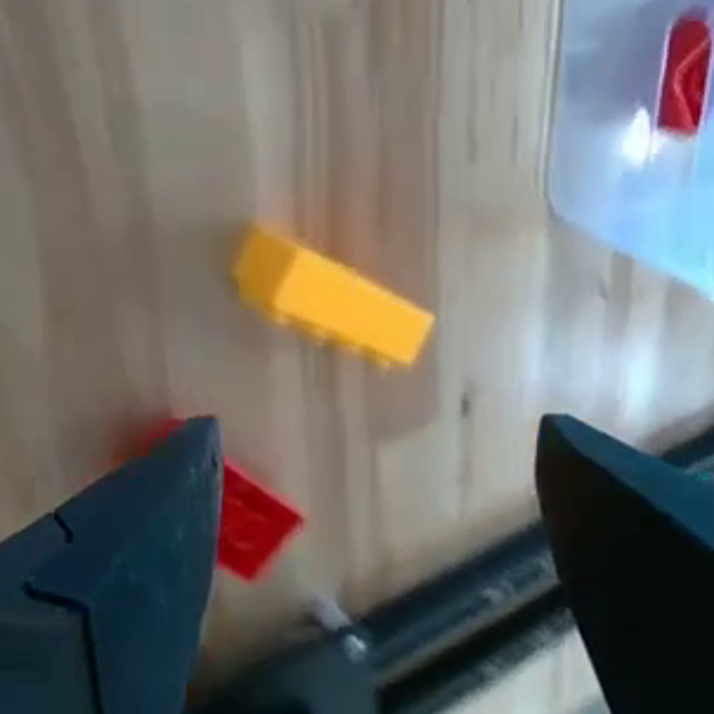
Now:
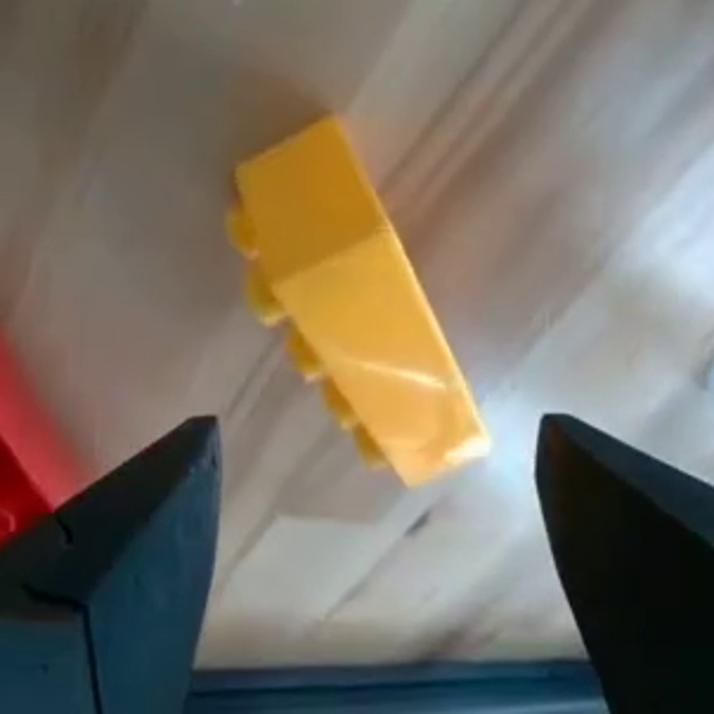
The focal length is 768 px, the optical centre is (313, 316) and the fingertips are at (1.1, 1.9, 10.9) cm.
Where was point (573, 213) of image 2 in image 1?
[399, 176]
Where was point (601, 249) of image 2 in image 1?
[431, 184]
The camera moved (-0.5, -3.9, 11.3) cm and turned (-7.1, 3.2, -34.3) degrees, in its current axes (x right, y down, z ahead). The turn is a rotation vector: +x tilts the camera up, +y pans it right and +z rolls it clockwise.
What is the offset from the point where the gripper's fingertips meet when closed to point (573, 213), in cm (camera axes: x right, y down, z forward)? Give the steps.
Same point in image 1: (399, 176)
Lens distortion: small
With the camera's turn undone = (399, 176) rotated by (7.1, -3.2, 34.3) degrees = (453, 145)
Parallax in x = 453 − 573 = -120 px
Pixels from centre = 453 − 313 = 140 px
Depth = (focal length × move right − pixels from centre × move ahead) / parallax = (768 × (-0.5) − 140 × 11.3) / (-120) = (-384 − 1582) / (-120) = -1966 / (-120) = 16.4 cm
Right of the camera = (x − centre x) × depth / focal length = (573 − 313) × 16.4 / 768 = 5.6 cm
Down from the camera = (y − centre y) × depth / focal length = (213 − 316) × 16.4 / 768 = -2.2 cm
Offset = (right, down, depth) − fingertips = (5.6, -2.2, 16.4) − (1.1, 1.9, 10.9) = (4.5, -4.1, 5.5) cm
Between the fingers? no
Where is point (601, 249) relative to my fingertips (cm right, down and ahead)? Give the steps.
Same point in image 1: (431, 184)
Lens distortion: small
With the camera's turn undone = (431, 184) rotated by (7.1, -3.2, 34.3) degrees = (474, 170)
Parallax in x = 474 − 601 = -127 px
Pixels from centre = 474 − 313 = 161 px
Depth = (focal length × move right − pixels from centre × move ahead) / parallax = (768 × (-0.5) − 161 × 11.3) / (-127) = (-384 − 1819.3) / (-127) = -2203.3 / (-127) = 17.3 cm
Right of the camera = (x − centre x) × depth / focal length = (601 − 313) × 17.3 / 768 = 6.5 cm
Down from the camera = (y − centre y) × depth / focal length = (249 − 316) × 17.3 / 768 = -1.5 cm
Offset = (right, down, depth) − fingertips = (6.5, -1.5, 17.3) − (1.1, 1.9, 10.9) = (5.4, -3.4, 6.4) cm
Between the fingers? no
